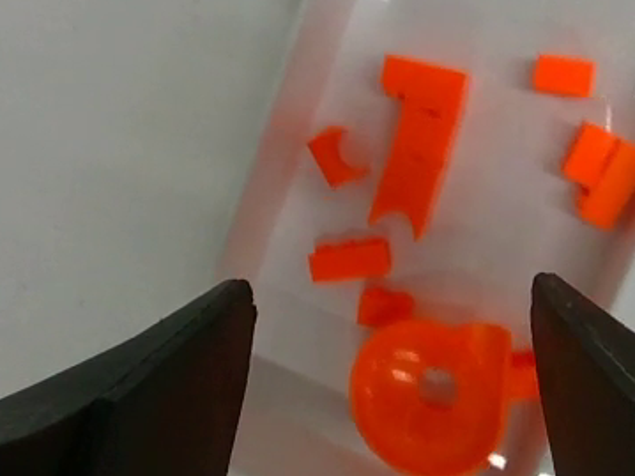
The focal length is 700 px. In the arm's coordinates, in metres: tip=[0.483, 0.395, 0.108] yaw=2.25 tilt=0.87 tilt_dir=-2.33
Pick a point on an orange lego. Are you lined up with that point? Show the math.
Orange lego: at (367, 257)
Where the gripper would land if lowered vertically: (434, 260)
Gap right in the picture ≈ -0.021 m
Gap up in the picture ≈ 0.001 m
Picture right, in the arm's axes = (cos(yaw), sin(yaw)) = (cos(2.25), sin(2.25)) = (-0.628, 0.778)
Picture up, in the arm's axes = (-sin(yaw), cos(yaw)) = (-0.778, -0.628)
Move = gap right · picture right + gap up · picture up = -0.021 · (-0.628, 0.778) + 0.001 · (-0.778, -0.628) = (0.012, -0.017) m
Target = tip + move = (0.483, 0.395) + (0.012, -0.017) = (0.495, 0.378) m
Length of the move = √(0.012² + (-0.017)²) = 0.021 m
Lined up (within 0.02 m)? 0.021 ≥ 0.02, so no
